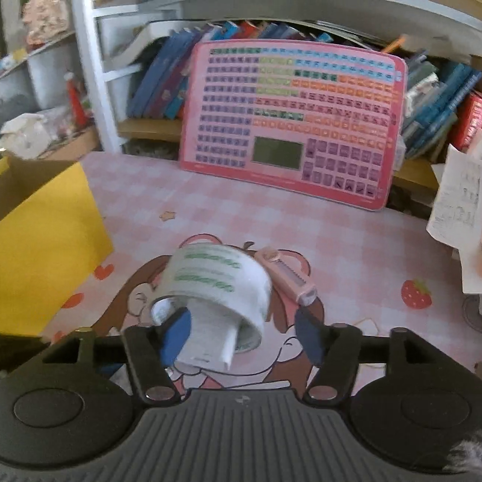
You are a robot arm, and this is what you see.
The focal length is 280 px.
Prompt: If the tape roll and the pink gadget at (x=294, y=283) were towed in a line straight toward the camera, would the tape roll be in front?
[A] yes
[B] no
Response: A

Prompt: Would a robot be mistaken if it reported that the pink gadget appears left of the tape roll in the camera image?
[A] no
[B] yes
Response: B

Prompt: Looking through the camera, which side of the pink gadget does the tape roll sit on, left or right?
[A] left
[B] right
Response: A

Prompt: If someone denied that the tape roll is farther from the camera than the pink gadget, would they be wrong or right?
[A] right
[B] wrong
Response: A

